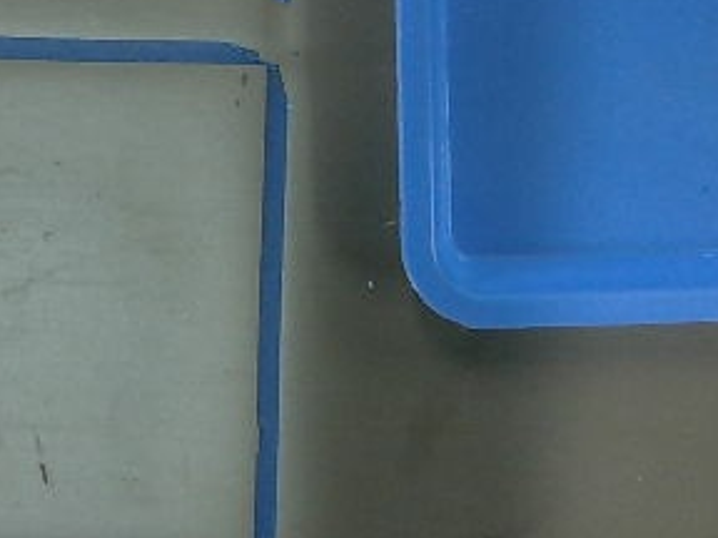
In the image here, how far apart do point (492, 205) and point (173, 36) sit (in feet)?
0.53

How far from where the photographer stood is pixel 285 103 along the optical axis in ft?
1.66

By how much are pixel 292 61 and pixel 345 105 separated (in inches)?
1.20

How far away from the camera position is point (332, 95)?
0.51m

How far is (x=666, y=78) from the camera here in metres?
0.52

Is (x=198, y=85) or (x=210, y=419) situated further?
(x=210, y=419)

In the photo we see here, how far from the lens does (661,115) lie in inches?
20.41

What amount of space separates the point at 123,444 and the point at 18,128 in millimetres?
153

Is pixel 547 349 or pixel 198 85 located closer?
pixel 198 85

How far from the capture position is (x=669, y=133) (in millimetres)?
520

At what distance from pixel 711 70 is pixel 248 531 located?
0.30 meters

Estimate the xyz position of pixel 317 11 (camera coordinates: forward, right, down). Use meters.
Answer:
(0.498, -0.018, -0.113)

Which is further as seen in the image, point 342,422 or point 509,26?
point 342,422

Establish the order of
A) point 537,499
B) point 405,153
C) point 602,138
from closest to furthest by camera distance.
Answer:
point 405,153, point 602,138, point 537,499

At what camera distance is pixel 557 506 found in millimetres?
558

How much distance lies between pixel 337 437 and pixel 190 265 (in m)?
0.10

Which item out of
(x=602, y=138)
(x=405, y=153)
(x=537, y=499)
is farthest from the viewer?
(x=537, y=499)

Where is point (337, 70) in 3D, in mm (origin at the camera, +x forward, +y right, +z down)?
(505, -9, -87)

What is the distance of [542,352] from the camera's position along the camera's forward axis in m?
0.54

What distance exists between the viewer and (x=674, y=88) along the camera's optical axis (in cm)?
51.6

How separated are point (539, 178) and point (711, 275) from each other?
0.09 m

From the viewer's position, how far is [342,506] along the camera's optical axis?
0.55m

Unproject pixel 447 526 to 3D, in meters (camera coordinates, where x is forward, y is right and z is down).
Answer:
(0.556, 0.040, 0.118)
